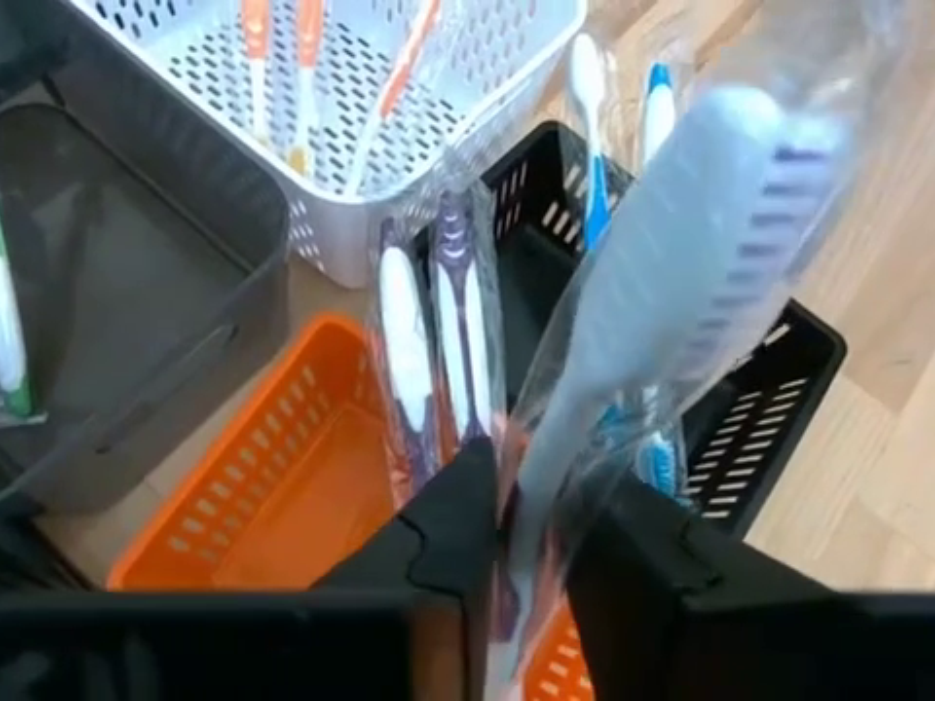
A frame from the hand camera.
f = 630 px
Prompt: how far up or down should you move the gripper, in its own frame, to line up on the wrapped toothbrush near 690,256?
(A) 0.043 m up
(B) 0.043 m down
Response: (A) 0.043 m up

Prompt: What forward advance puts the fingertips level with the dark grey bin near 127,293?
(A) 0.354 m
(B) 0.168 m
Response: (B) 0.168 m

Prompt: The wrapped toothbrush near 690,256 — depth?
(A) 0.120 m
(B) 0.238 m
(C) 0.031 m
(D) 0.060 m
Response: (D) 0.060 m

